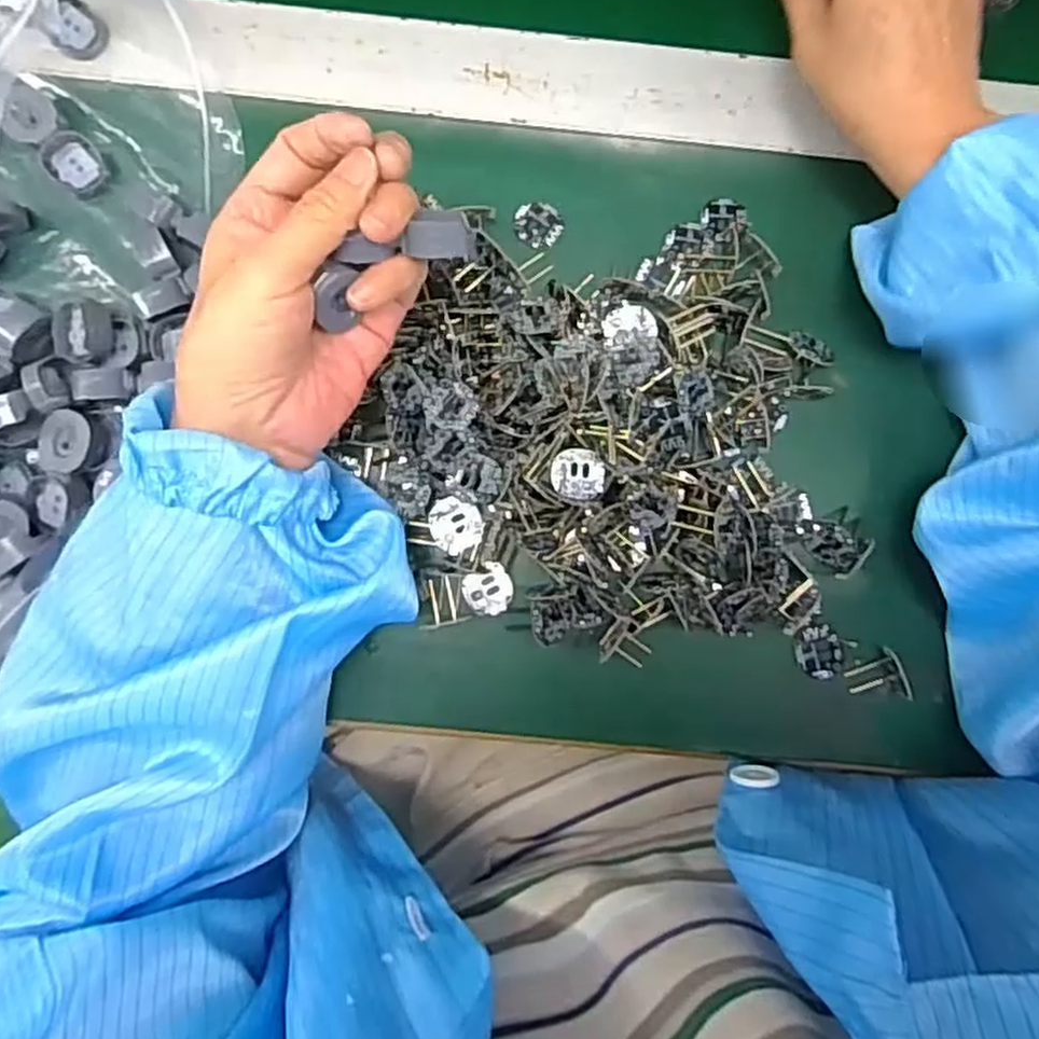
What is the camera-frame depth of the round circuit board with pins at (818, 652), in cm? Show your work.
Opposite edges: (819, 623), (819, 680)
Actual span parallel to the image plane: about 2.7 cm
Apparent span = 680 - 623 = 57 px
Focal length: about 800 px
Depth = focal length * actual span / apparent span = 800 * 2.7 / 57 = 37.9 cm
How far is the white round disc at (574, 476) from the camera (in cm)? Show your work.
Opposite edges: (549, 476), (606, 476)
Actual span parallel to the image plane: about 2.6 cm
Apparent span = 606 - 549 = 57 px
Depth = focal length * actual span / apparent span = 800 * 2.6 / 57 = 36.5 cm
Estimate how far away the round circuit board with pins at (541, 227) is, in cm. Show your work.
Opposite edges: (512, 226), (564, 226)
Actual span parallel to the image plane: about 2.6 cm
Apparent span = 564 - 512 = 52 px
Depth = focal length * actual span / apparent span = 800 * 2.6 / 52 = 40.0 cm
